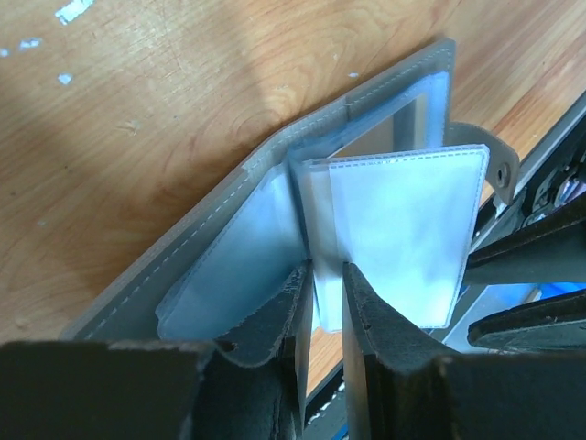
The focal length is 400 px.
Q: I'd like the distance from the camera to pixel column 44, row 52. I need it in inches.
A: 3.0 in.
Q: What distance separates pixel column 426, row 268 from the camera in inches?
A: 5.5 in.
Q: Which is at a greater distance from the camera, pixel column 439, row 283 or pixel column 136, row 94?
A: Pixel column 439, row 283.
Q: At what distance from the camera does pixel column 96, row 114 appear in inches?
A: 3.4 in.
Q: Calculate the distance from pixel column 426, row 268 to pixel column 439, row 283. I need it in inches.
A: 0.4 in.
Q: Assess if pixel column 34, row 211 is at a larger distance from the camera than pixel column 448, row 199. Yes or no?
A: No.
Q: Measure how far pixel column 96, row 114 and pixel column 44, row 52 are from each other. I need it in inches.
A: 0.5 in.
